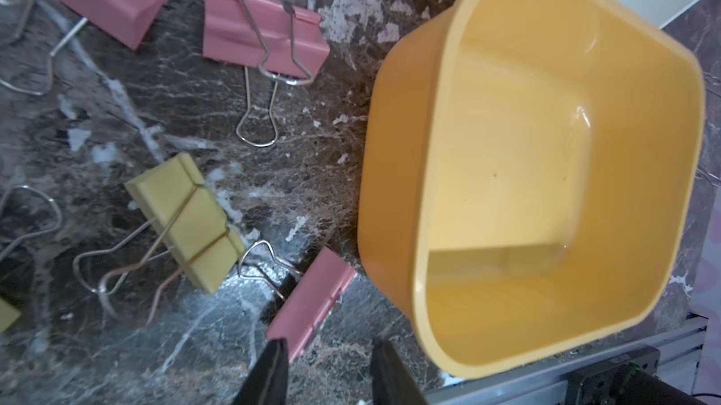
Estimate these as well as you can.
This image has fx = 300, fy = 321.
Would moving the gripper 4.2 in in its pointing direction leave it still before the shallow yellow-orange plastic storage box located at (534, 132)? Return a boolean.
true
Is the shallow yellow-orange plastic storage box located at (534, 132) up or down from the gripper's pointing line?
up
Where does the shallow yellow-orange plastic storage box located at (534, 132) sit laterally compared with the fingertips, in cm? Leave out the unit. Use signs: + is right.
15.4
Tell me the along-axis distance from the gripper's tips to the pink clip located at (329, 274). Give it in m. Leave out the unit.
0.054
